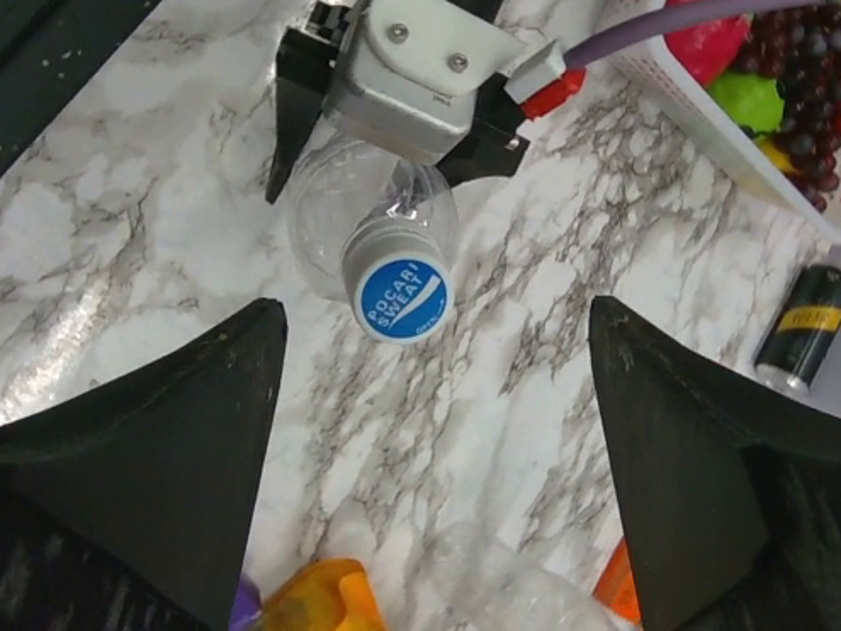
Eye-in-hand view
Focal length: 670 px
> In a top-to-bottom list of what's in the photo, would the orange packet at (321,597) be placed after the blue cap at (396,296)?
Options: no | yes
yes
> Would a depth camera at this viewpoint give the orange packet at (321,597) a lesser depth reading than the blue cap at (396,296)?
Options: no | yes
no
